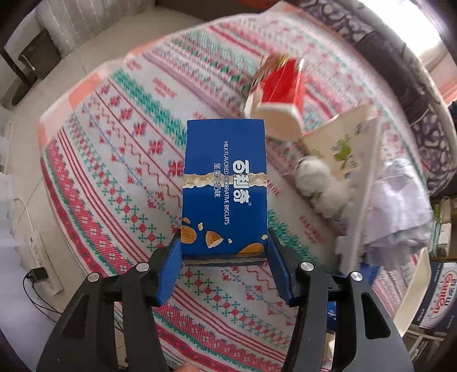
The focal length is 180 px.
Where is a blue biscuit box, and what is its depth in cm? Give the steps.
Pixel: (225, 183)
Opposite edges: (182, 192), (266, 192)
Apparent size = 266 - 182 = 84 px
Physical size: about 5.1 cm
Distance = focal length * physical size / apparent size = 180 * 5.1 / 84 = 10.9 cm
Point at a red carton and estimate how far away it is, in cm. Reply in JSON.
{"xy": [281, 91], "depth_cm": 13.5}
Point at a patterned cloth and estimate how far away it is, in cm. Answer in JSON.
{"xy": [114, 171], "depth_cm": 14.3}
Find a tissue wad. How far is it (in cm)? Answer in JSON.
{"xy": [319, 183], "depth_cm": 13.6}
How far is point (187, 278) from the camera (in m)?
0.136
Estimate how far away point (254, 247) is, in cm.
10.1
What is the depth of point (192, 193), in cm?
10.6
